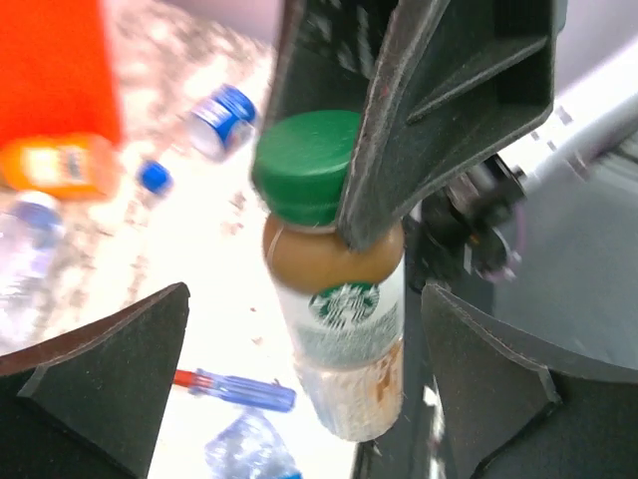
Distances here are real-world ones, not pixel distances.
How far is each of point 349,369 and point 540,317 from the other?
445 millimetres

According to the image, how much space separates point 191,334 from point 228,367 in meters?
0.05

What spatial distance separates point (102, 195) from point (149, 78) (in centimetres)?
23.0

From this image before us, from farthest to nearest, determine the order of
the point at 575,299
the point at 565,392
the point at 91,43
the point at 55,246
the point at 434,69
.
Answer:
1. the point at 575,299
2. the point at 55,246
3. the point at 91,43
4. the point at 434,69
5. the point at 565,392

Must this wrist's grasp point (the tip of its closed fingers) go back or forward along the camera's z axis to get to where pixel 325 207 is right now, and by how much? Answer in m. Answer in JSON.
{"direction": "back", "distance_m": 0.039}

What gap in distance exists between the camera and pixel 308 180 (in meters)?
0.10

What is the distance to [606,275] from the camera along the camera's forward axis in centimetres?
57.9

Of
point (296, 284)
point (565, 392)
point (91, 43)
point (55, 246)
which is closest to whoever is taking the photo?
point (565, 392)

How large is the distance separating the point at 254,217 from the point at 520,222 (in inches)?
15.79

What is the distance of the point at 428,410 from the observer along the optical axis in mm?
407

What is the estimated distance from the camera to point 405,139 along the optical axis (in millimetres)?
106

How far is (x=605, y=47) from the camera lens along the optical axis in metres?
0.59

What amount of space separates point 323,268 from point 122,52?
1.974ft

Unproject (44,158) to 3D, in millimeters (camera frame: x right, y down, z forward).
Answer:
(-269, -83, 374)

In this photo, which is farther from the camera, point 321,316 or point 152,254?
point 152,254

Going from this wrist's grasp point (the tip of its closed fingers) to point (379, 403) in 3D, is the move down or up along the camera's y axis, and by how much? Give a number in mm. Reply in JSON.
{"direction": "down", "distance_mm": 56}

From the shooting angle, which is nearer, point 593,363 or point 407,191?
point 593,363

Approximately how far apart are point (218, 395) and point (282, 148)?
0.30 metres

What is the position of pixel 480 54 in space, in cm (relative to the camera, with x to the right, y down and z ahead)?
(4.7, -5.6, 11.4)

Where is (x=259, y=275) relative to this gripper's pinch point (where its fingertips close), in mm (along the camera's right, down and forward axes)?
(-63, 16, 289)

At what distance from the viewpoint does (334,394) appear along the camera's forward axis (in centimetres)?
17.8

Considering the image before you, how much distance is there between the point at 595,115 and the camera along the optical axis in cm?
36.3

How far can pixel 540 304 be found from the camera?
51.9cm

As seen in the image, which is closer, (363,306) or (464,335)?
(464,335)

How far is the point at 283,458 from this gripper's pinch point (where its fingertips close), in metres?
0.25

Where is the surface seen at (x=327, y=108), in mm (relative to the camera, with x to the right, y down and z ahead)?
(2, -51, 147)

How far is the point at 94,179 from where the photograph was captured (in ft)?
1.28
